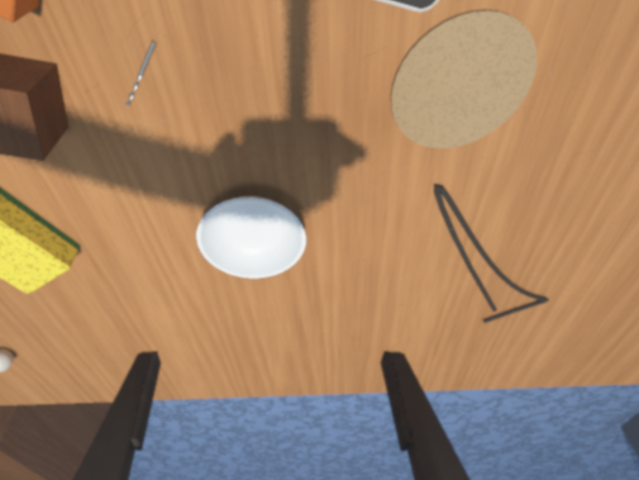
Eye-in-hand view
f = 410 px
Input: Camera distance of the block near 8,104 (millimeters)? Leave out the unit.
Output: 229
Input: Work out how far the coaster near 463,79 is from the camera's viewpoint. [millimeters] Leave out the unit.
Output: 295
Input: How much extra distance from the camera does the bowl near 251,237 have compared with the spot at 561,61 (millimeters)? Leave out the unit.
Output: 78
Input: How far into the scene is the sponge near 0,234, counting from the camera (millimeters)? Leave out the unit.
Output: 314
